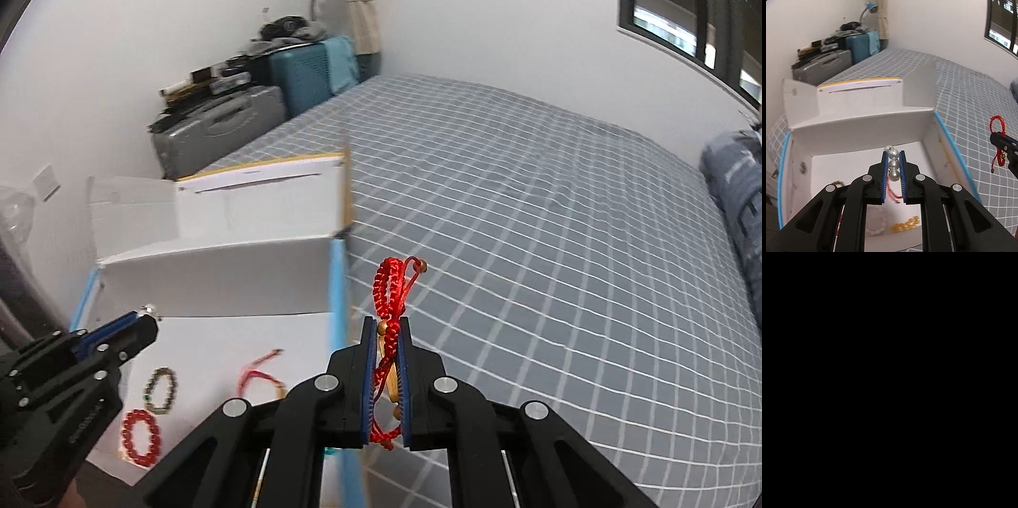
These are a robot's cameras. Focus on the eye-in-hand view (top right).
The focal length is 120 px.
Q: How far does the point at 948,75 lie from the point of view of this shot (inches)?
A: approx. 30.6 in
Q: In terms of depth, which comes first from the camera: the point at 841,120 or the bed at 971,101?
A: the point at 841,120
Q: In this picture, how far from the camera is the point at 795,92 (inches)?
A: approx. 8.7 in
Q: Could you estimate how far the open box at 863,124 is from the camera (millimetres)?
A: approx. 237 mm
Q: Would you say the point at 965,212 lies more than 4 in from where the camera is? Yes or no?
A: no
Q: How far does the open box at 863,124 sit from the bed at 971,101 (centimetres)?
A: approx. 63.7 cm
